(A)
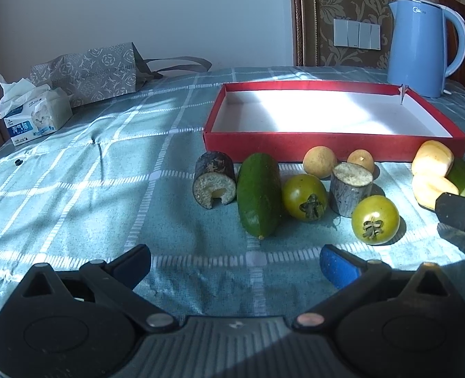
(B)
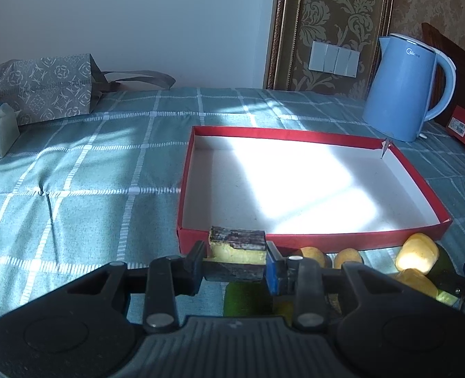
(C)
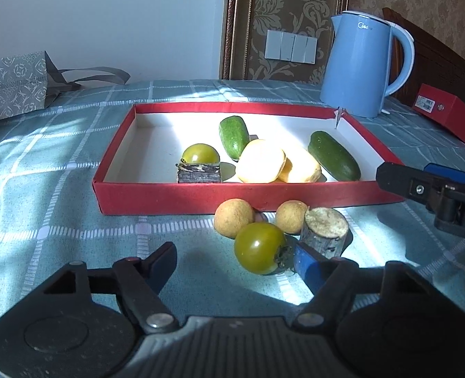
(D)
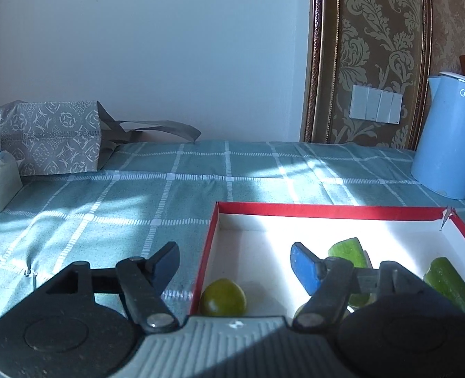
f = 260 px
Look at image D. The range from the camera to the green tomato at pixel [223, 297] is 6.5 inches.
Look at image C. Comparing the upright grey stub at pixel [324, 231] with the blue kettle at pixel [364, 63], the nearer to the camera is the upright grey stub.
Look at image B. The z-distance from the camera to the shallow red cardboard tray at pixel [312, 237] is 7.9 inches.
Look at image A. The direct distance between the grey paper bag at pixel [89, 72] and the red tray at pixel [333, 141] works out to 20.8 inches.
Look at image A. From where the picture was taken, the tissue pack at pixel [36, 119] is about 14.7 inches away.
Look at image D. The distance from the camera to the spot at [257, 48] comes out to 21.8 inches.
